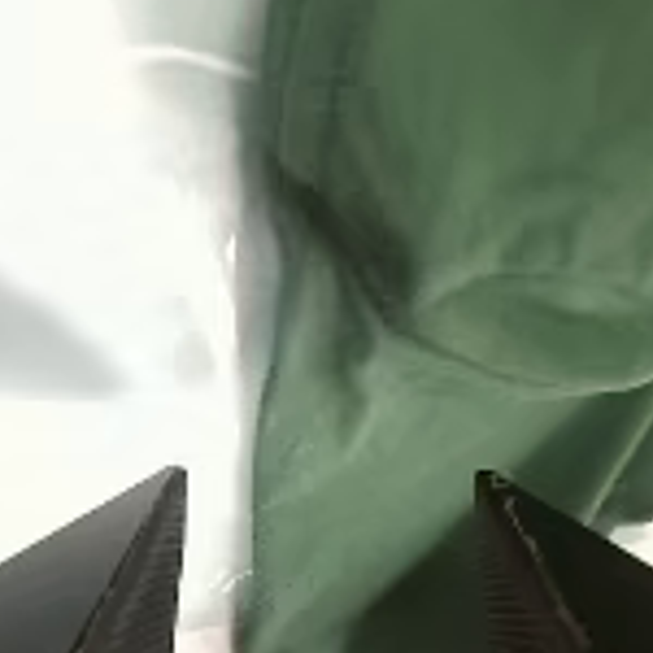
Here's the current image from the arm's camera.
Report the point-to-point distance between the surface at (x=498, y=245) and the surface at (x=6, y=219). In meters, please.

Approximately 0.102 m

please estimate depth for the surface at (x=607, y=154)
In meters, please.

Approximately 0.208 m

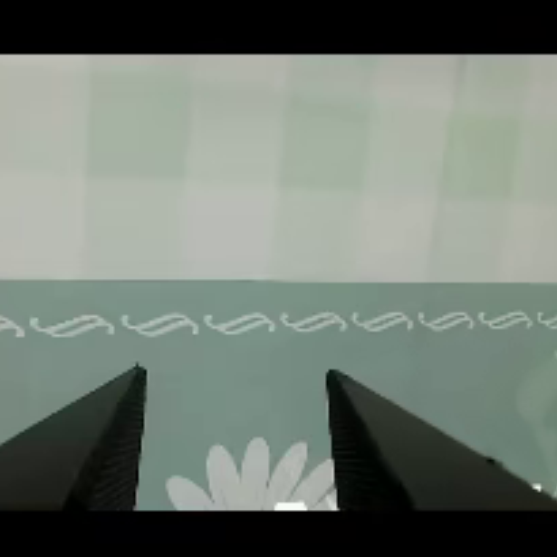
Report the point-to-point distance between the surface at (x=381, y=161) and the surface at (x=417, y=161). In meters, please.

Approximately 0.018 m

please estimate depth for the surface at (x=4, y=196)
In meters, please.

Approximately 0.237 m

